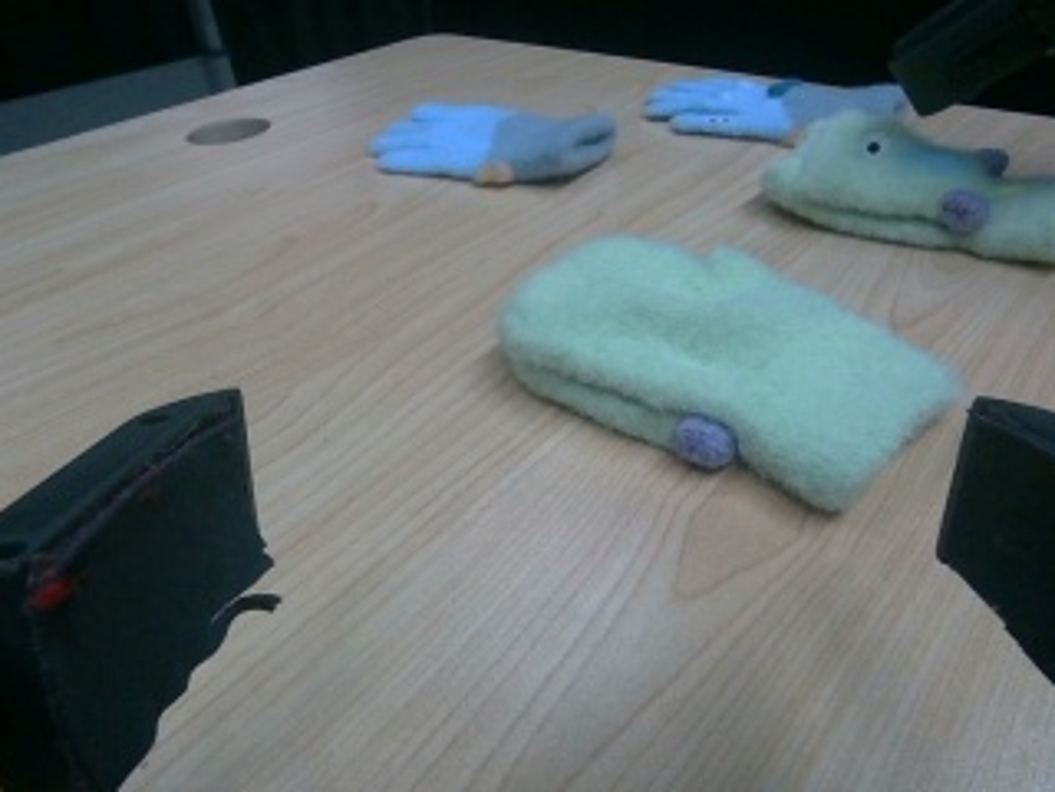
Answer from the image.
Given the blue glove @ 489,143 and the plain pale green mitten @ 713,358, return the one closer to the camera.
The plain pale green mitten.
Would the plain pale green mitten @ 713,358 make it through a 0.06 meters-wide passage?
No.
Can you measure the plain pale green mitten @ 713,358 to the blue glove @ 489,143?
Approximately 0.211 meters.
